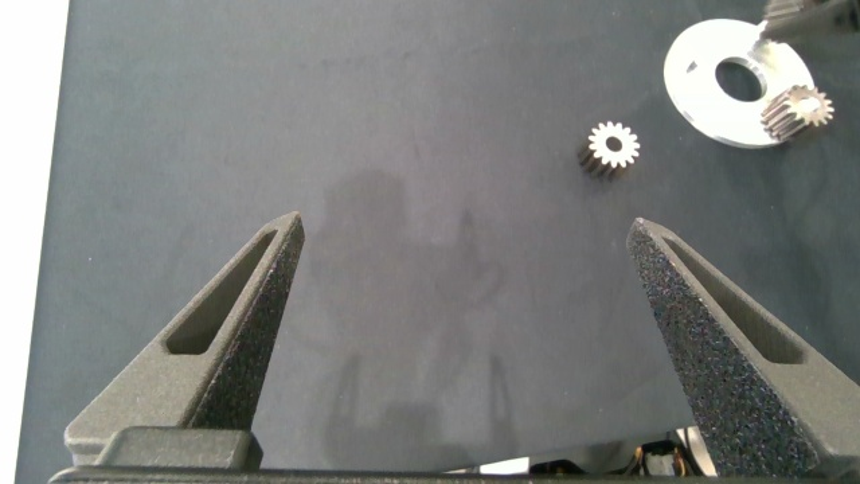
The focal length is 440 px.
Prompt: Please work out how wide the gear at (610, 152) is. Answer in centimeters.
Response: About 4.0cm.

